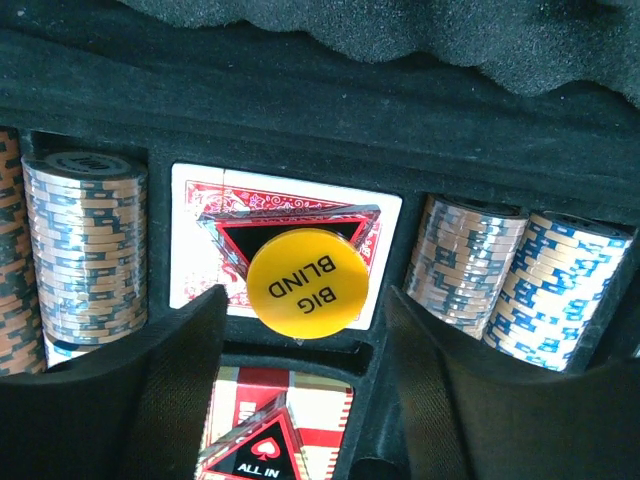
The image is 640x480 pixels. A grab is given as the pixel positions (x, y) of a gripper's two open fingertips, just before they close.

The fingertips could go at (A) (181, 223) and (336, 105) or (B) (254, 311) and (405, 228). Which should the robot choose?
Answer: B

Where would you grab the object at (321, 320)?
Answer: [[221, 287], [385, 260]]

